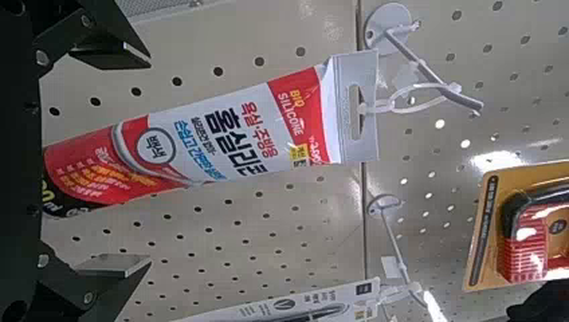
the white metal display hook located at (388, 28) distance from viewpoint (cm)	19.9
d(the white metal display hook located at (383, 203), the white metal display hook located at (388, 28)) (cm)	17.0
